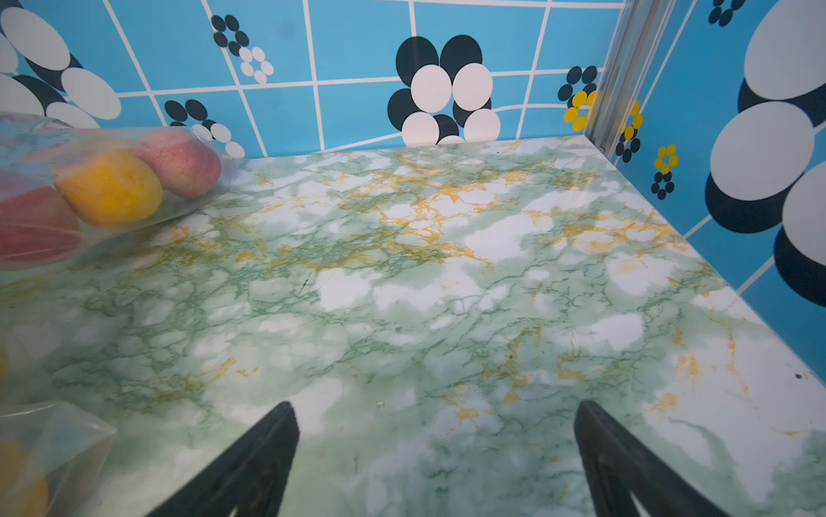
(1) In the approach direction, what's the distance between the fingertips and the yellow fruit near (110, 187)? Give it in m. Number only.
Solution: 0.170
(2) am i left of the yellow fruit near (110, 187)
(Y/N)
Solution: N
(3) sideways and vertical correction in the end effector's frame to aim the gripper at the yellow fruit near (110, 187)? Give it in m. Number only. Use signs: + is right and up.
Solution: [-0.265, 0.026]
